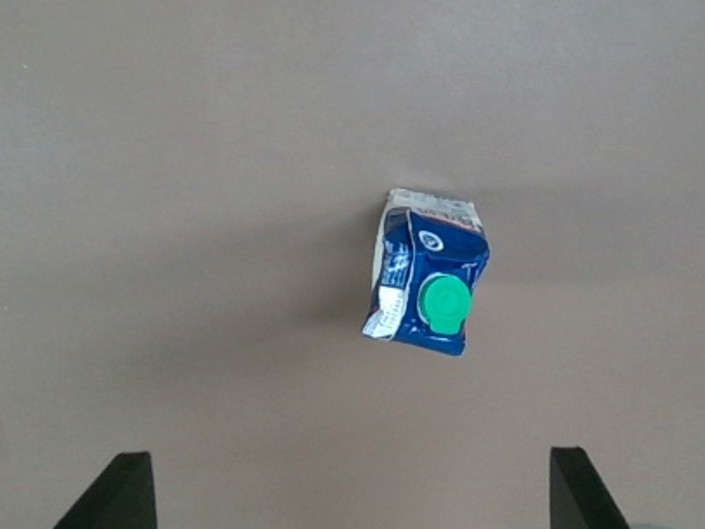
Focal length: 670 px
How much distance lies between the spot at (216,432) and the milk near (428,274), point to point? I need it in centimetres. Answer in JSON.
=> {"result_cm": 34.0}
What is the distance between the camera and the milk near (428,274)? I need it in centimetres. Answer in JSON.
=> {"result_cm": 41.6}
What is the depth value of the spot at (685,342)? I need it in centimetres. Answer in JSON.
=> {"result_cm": 60.9}
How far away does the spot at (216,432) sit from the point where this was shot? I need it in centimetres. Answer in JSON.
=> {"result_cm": 66.3}
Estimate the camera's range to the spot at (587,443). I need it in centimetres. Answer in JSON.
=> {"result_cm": 63.8}
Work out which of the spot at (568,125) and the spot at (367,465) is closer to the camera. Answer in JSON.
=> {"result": "spot at (568,125)"}
